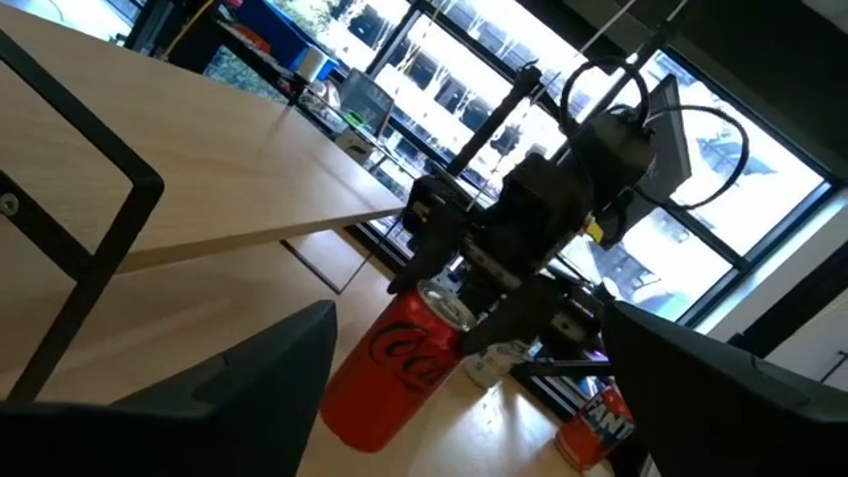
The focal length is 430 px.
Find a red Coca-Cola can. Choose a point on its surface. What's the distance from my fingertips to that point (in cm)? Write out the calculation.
Where the fingertips would meet: pixel (467, 318), depth ≈ 11.0 cm
Red Coca-Cola can: pixel (395, 361), depth ≈ 27.8 cm
Forward = object depth - fingertip depth = 27.8 - 11.0 = 16.8 cm
Right of the fingertips ≈ -3.1 cm
Down from the fingertips ≈ 5.7 cm
Straight-line distance = sqrt(forward^2 + right^2 + down^2) = sqrt(16.8^2 + (-3.1)^2 + 5.7^2) = 18.0 cm
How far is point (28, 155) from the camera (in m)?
0.155
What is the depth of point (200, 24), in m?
2.007
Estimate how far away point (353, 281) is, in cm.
61.6
